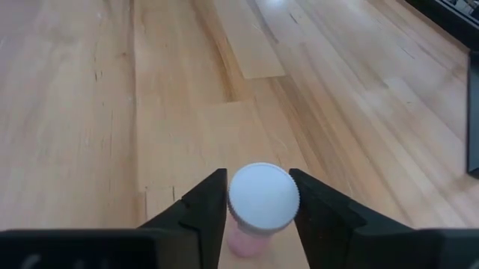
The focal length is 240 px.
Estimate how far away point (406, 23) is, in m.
0.32
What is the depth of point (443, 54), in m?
0.28
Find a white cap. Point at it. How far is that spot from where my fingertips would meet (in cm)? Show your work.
Where the fingertips would meet: pixel (261, 176), depth ≈ 10.9 cm
White cap: pixel (263, 193), depth ≈ 8.7 cm
Ahead = object depth - fingertip depth = 8.7 - 10.9 = -2.2 cm
Right of the fingertips ≈ -0.1 cm
Down from the fingertips ≈ 0.2 cm
Straight-line distance = √(ahead² + right² + down²) = √((-2.2)² + (-0.1)² + 0.2²) = 2.2 cm
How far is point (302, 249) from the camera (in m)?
0.14
